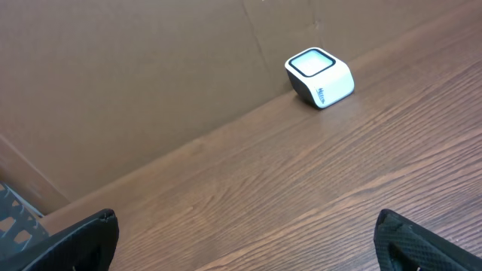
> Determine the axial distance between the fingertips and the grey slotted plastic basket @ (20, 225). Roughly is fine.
14 cm
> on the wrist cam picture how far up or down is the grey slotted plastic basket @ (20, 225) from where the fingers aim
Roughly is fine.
down by 15 cm
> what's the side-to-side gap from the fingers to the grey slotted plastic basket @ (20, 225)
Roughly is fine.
left by 26 cm
